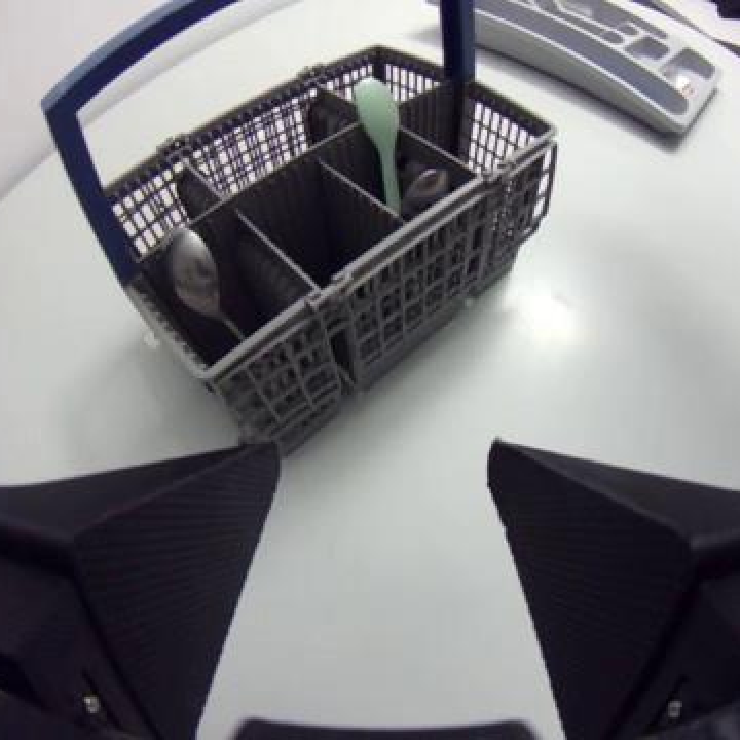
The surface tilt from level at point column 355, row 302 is 90°.
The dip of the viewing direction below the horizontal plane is 64°.
